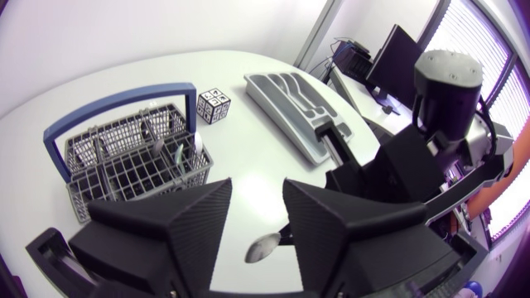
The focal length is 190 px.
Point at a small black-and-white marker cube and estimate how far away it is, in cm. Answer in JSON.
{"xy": [214, 105], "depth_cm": 43.7}
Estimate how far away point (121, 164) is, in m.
0.21
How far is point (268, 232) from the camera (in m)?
0.34
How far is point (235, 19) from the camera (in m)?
0.73
